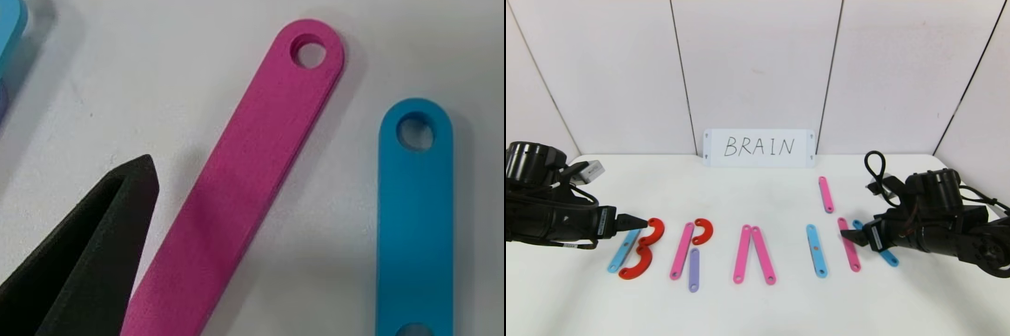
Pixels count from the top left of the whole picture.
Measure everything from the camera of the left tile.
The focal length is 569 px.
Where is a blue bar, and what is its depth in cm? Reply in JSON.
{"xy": [415, 293], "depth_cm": 13.4}
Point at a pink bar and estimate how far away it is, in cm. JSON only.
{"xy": [230, 224], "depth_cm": 13.9}
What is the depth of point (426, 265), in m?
0.135
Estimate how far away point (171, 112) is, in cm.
14.8
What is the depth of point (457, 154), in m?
0.145
